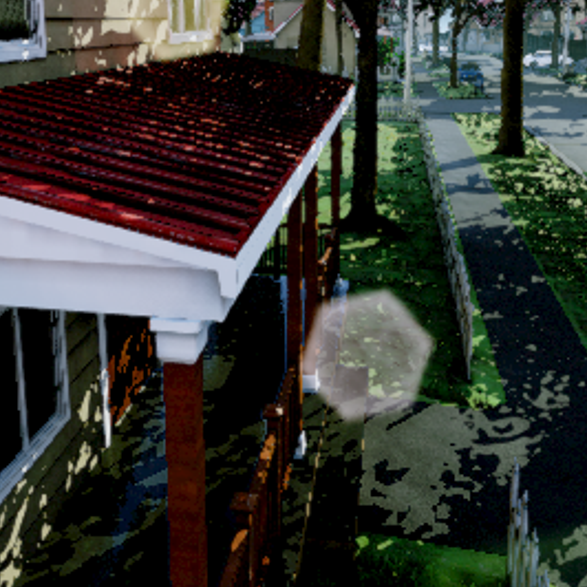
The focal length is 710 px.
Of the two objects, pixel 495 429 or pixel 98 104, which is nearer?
pixel 98 104

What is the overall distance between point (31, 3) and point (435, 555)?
18.1 feet

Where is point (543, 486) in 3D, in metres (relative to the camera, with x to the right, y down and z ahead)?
(2.39, 1.76, 7.45)

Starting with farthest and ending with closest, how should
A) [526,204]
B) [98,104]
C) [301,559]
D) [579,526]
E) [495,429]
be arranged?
[526,204] > [495,429] > [579,526] > [301,559] > [98,104]

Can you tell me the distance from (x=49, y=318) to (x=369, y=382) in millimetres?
4545

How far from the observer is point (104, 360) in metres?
6.74

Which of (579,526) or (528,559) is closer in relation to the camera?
(528,559)

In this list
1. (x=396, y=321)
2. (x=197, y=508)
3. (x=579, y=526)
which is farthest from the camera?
(x=396, y=321)

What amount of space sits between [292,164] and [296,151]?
44 centimetres

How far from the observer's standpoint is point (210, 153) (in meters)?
3.98

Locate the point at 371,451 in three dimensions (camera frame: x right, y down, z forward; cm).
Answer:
(78, 153, 778)

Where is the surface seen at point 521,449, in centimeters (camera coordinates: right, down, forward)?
(237, 153, 802)

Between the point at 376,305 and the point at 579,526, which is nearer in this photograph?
the point at 579,526

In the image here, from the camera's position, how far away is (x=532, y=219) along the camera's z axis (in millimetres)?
16323

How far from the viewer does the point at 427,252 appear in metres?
13.9

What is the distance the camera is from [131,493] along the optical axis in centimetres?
642

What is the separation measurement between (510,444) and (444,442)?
2.32 ft

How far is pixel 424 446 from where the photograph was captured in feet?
26.0

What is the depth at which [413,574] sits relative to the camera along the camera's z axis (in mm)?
6107

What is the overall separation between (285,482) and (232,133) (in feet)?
10.2

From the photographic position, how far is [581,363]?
9832 millimetres

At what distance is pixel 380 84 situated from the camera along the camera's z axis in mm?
47070

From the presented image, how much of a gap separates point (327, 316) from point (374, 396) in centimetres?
149
